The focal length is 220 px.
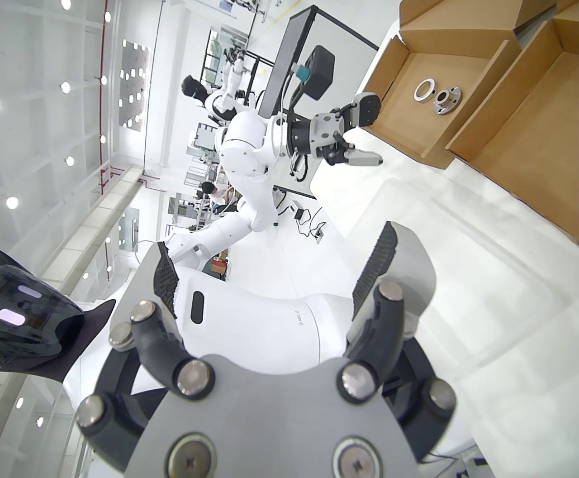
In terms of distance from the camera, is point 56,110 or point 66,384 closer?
point 66,384

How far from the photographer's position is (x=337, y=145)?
338 mm

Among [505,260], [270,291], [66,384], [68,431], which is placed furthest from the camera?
[68,431]

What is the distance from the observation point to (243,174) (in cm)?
41.7

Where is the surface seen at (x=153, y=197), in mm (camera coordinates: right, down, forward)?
(-2887, -816, 5056)

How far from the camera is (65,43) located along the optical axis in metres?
2.838

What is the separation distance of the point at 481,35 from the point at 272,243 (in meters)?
3.031

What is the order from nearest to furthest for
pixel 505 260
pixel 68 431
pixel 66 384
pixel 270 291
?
1. pixel 505 260
2. pixel 66 384
3. pixel 270 291
4. pixel 68 431

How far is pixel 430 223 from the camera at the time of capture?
40.5 centimetres

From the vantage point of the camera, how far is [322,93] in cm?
27.8

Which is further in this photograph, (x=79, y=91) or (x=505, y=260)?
(x=79, y=91)

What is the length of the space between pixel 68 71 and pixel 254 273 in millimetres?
4279

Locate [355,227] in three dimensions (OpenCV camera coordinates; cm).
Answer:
(21.8, -1.2, 60.0)

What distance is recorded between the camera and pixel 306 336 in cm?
45.6

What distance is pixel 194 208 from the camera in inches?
183.62

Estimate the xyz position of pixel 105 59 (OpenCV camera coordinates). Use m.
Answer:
(-3.019, -3.078, 3.600)

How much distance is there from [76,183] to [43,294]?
16.825 feet

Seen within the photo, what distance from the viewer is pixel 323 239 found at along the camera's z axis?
206.8cm

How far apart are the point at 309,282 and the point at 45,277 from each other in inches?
174.40

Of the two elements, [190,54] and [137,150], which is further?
[137,150]

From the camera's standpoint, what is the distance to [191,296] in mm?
398

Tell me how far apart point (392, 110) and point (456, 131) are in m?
0.250

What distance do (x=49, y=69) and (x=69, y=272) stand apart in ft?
10.333
